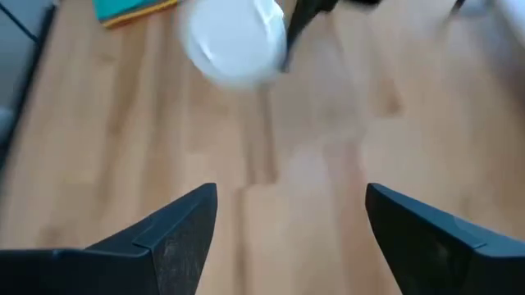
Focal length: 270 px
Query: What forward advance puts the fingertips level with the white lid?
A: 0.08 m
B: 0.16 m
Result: A
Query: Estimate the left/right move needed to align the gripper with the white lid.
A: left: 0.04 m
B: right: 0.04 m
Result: A
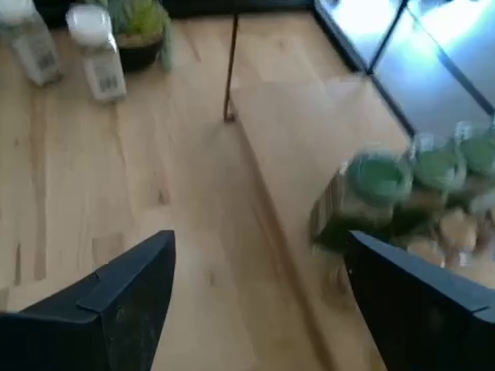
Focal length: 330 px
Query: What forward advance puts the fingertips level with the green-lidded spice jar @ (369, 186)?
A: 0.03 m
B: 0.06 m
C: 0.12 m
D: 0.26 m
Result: C
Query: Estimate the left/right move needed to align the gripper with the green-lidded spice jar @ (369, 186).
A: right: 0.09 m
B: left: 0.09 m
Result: A
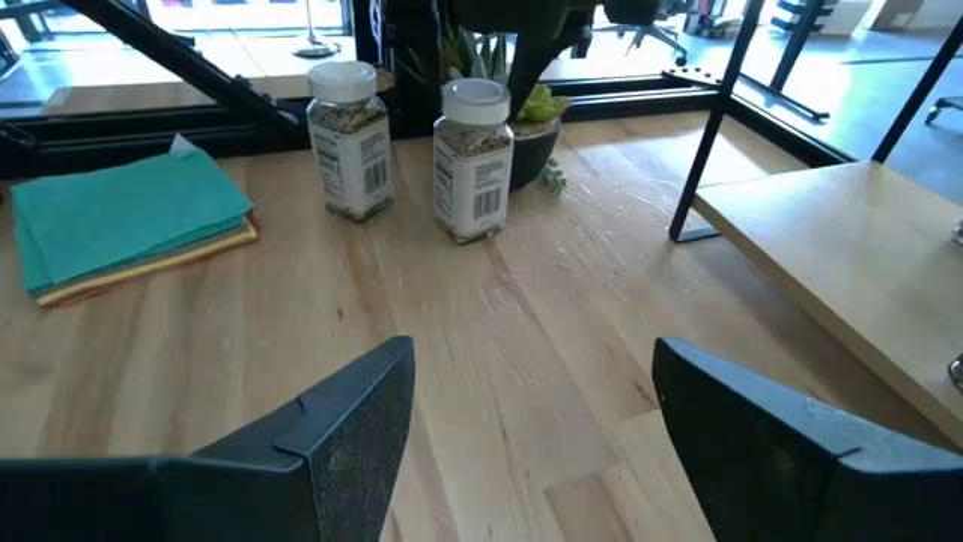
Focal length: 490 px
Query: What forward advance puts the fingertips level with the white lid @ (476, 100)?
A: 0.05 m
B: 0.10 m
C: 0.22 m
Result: C
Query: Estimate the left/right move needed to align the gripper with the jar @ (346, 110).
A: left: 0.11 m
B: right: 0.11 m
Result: A
